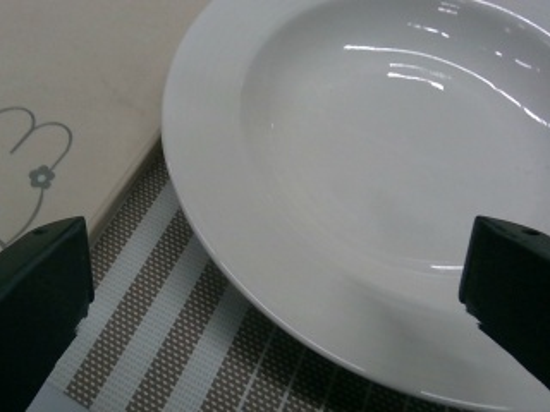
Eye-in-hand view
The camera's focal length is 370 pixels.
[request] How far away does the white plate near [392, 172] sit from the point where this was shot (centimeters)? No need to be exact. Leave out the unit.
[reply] 17
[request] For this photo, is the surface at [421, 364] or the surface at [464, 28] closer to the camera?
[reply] surface at [421, 364]
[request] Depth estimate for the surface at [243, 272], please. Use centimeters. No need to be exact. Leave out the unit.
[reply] 12
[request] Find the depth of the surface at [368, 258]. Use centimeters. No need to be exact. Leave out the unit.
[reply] 15
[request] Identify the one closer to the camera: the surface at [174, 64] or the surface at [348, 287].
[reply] surface at [348, 287]
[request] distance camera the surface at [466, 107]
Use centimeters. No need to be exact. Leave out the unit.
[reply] 19
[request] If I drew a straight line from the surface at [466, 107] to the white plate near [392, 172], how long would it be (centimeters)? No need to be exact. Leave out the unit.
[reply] 5
